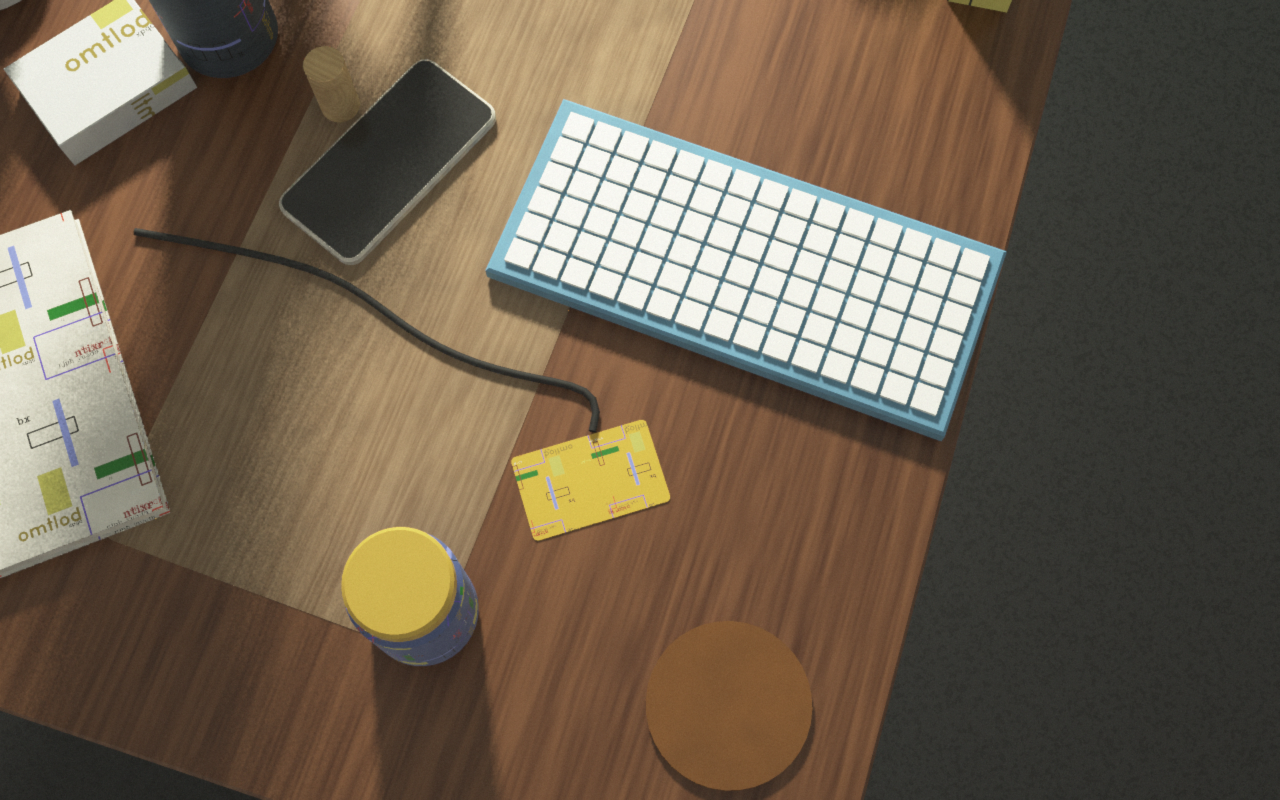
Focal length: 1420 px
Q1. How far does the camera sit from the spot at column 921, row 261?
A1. 35.0 in.

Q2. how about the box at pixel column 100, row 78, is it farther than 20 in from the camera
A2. Yes.

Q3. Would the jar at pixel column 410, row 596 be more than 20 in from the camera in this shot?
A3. Yes.

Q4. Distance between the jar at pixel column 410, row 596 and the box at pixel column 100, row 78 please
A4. 16.7 in.

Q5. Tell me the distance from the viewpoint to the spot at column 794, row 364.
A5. 34.1 in.

